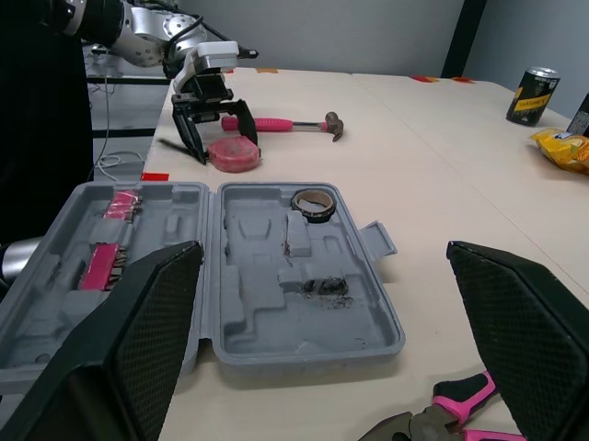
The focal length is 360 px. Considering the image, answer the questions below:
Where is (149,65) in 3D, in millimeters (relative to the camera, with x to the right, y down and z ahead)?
(-186, -204, 457)

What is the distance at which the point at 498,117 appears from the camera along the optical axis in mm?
694

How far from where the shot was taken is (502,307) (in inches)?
3.05

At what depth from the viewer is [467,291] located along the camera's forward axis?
0.306 ft

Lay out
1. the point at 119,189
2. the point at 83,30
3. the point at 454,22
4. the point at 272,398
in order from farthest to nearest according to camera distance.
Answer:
the point at 454,22 → the point at 83,30 → the point at 119,189 → the point at 272,398

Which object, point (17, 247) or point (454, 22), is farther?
point (454, 22)

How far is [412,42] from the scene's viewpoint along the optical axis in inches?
32.75

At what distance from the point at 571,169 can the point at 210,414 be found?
57.9 cm

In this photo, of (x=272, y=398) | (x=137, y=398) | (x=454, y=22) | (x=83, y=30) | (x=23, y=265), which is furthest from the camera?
(x=454, y=22)

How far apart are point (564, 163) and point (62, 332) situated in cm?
58.7

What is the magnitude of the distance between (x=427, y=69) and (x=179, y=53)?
67.0cm

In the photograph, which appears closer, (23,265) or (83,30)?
(23,265)

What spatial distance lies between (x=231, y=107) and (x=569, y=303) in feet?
1.500

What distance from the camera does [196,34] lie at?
0.433 metres

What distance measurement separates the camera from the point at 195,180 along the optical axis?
1.283ft

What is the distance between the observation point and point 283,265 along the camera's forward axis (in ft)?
0.933

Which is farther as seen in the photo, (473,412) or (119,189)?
(119,189)

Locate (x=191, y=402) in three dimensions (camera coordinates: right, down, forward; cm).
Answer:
(-5.6, 10.0, 19.7)

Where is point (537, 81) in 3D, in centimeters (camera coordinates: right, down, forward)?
(40.6, -23.6, 58.2)

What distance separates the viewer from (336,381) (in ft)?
0.711

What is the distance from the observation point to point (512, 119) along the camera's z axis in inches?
25.14

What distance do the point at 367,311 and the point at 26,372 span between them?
0.676 feet

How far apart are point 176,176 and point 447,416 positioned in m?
0.333
